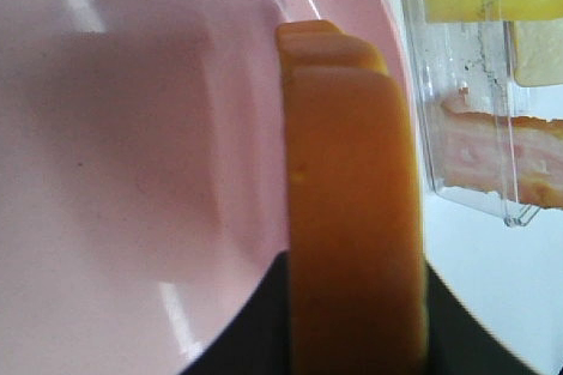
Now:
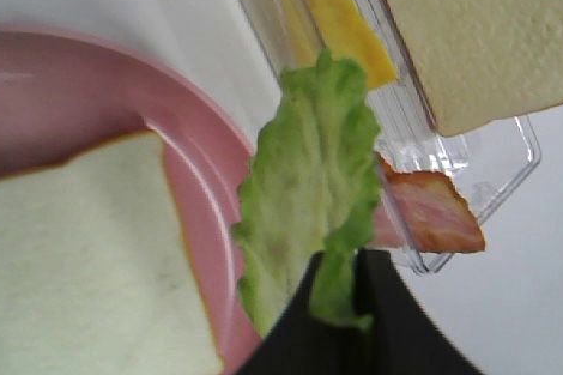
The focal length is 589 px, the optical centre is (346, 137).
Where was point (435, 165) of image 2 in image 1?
[500, 113]
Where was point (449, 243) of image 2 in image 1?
out of view
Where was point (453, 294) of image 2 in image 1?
[486, 245]
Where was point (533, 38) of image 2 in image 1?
out of view
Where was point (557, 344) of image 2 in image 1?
[546, 305]
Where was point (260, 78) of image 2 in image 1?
out of view
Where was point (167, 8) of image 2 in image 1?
out of view
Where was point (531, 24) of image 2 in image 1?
out of view
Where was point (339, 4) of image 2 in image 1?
out of view
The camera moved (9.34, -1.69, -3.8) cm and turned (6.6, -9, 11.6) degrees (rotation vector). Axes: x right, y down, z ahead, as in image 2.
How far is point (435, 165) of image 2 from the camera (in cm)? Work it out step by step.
Match in image 1: (500, 113)
Lens distortion: small
Corrected for the turn = (500, 113) rotated by (-6.6, 9, -11.6) degrees = (602, 139)
Parallax in x = 602 - 435 = 167 px
Pixels from centre = 602 - 346 = 256 px
Depth = (focal length * move right - pixels from centre * move ahead) / parallax = (589 * 9.34 - 256 * (-3.8)) / 167 = (5501.26 - (-972.8)) / 167 = 6474.06 / 167 = 38.8 cm
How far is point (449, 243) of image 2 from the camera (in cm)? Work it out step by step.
Match in image 1: out of view, so can't triangulate
Depth: about 27.5 cm
